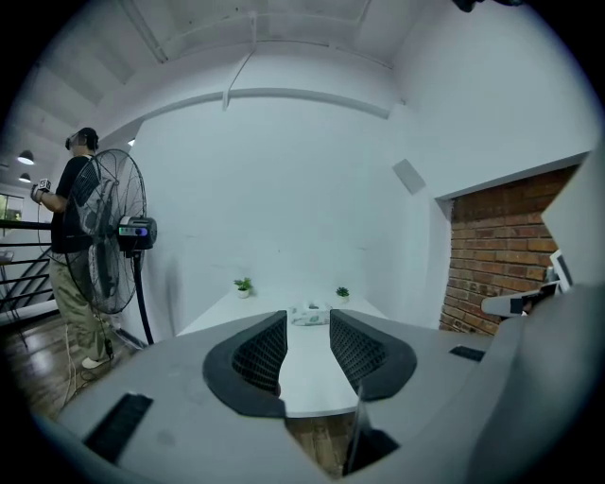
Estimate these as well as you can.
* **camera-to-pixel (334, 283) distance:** 754 millimetres
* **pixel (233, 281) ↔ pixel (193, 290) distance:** 270 millimetres
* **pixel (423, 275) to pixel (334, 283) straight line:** 524 millimetres
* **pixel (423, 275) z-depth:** 658 millimetres
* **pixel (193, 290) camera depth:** 680 millimetres
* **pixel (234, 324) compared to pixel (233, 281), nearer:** pixel (234, 324)
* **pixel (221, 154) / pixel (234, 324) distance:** 936 millimetres
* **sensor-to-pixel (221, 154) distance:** 690 millimetres
